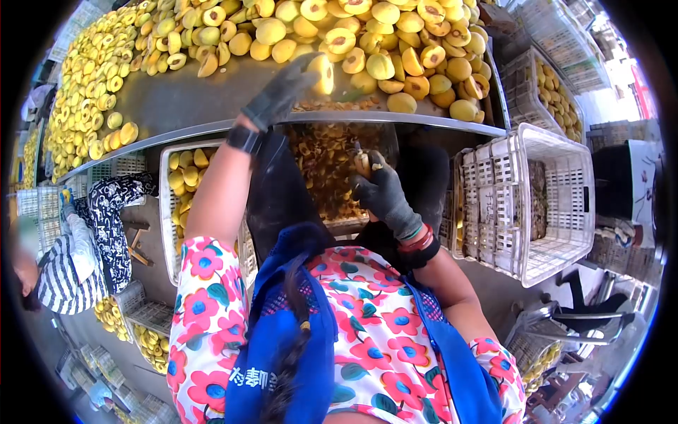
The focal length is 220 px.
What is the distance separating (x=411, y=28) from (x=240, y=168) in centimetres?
47.8

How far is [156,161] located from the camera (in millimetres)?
682

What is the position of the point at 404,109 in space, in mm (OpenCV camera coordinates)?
(150, -224, 438)

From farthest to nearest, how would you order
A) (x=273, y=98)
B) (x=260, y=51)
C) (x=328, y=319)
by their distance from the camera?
(x=260, y=51) → (x=273, y=98) → (x=328, y=319)

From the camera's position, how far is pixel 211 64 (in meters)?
0.404

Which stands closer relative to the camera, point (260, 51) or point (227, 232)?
point (227, 232)

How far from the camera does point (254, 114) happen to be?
11.27 inches

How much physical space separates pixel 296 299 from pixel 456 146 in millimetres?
959

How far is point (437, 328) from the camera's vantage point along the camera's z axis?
0.215 metres

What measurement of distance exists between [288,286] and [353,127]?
60.3 centimetres

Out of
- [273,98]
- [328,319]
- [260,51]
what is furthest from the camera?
[260,51]

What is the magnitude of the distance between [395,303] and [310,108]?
42.7 cm

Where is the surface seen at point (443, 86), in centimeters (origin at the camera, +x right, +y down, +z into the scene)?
(25.2, -29.2, 41.7)

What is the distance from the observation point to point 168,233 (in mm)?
632

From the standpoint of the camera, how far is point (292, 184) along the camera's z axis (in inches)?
17.13

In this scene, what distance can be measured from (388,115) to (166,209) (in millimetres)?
786

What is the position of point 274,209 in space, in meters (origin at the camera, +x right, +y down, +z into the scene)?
(-0.122, 0.001, 0.401)

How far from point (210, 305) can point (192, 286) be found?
34 mm

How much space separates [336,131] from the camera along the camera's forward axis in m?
0.711

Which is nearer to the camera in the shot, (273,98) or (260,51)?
(273,98)

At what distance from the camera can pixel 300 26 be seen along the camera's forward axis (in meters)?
0.368

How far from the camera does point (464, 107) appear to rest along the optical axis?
0.414 meters
